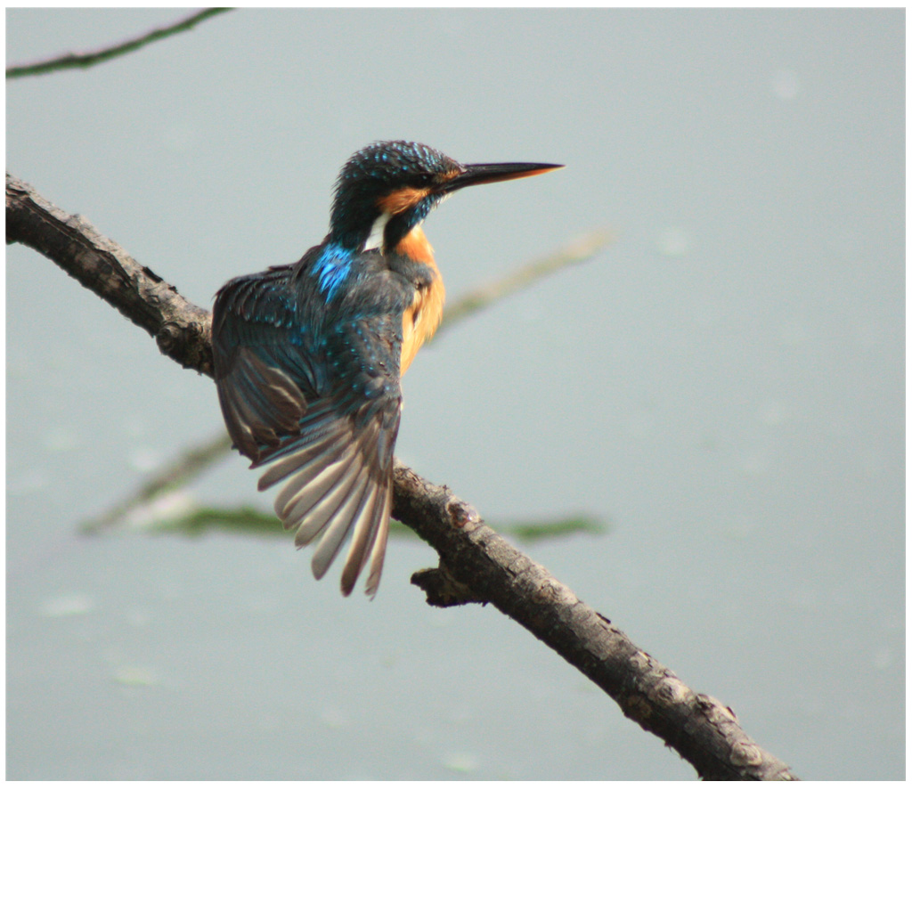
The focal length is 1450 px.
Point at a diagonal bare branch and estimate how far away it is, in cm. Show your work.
Pixel: (110, 50)
Endpoints: (6, 77), (229, 10)
Size in pixels = √((229 − 6)² + (77 − 10)²) = 233 px
Physical size ≈ 7.0 cm
Distance from the camera = focal length × physical size / size in pixels = 1450 × 7.0 / 233 = 43.6 cm
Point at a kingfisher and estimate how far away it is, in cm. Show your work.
Pixel: (340, 352)
Endpoints: (314, 574), (399, 141)
Size in pixels = √((399 − 314)² + (574 − 141)²) = 441 px
Physical size ≈ 13.2 cm
Distance from the camera = focal length × physical size / size in pixels = 1450 × 13.2 / 441 = 43.4 cm
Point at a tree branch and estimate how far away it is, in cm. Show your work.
Pixel: (433, 520)
Endpoints: (6, 191), (794, 777)
Size in pixels = √((794 − 6)² + (777 − 191)²) = 982 px
Physical size ≈ 26.2 cm
Distance from the camera = focal length × physical size / size in pixels = 1450 × 26.2 / 982 = 38.7 cm
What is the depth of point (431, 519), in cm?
39.6
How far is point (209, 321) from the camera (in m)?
0.438
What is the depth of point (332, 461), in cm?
40.5
